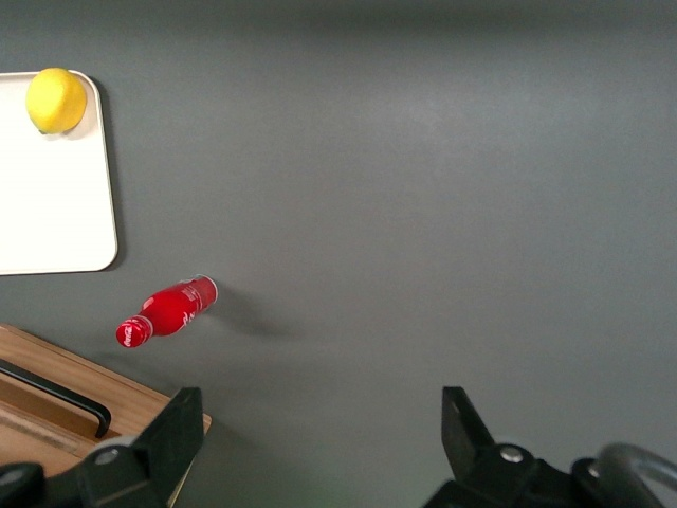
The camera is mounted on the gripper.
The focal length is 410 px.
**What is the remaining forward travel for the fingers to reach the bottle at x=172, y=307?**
About 11.8 inches.

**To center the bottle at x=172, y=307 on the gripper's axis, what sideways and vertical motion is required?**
7.2 inches to the left; 1.8 inches down.

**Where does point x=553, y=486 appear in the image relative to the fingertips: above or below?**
Below.

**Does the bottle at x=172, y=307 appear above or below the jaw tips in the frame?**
Above.

